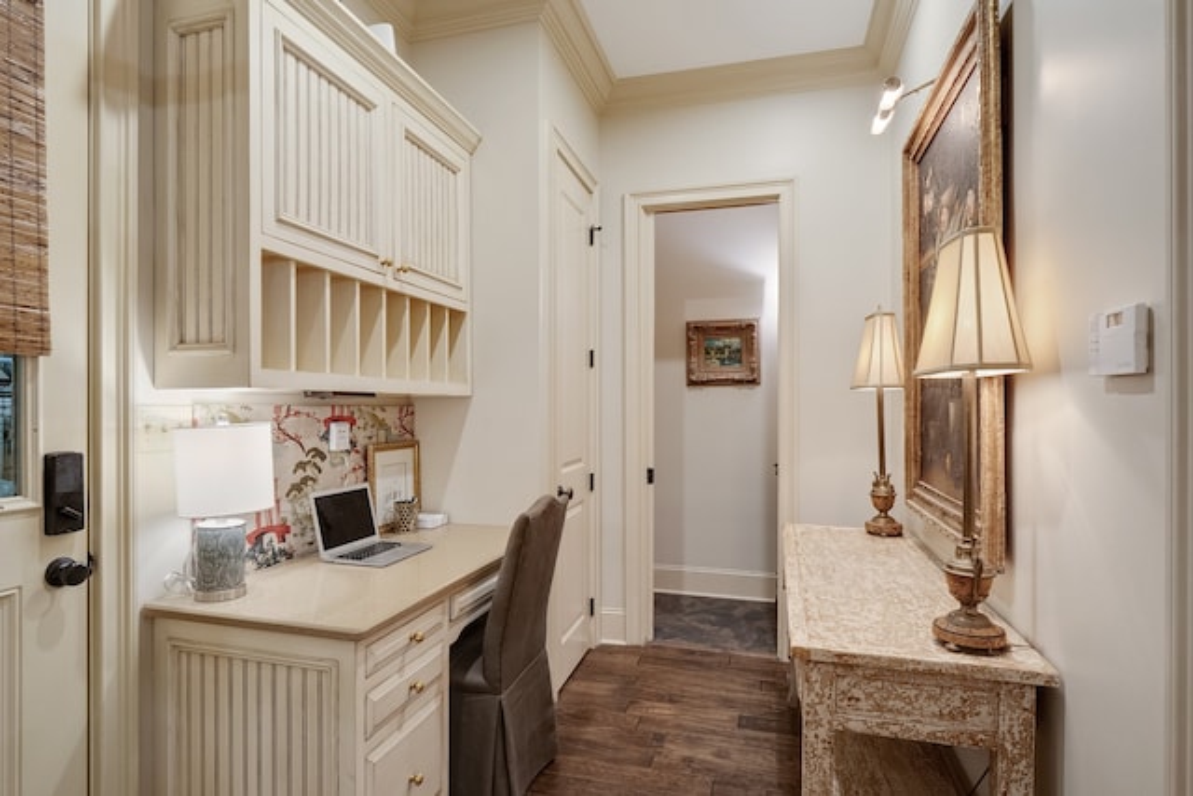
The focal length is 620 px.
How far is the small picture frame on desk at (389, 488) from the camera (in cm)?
243.4
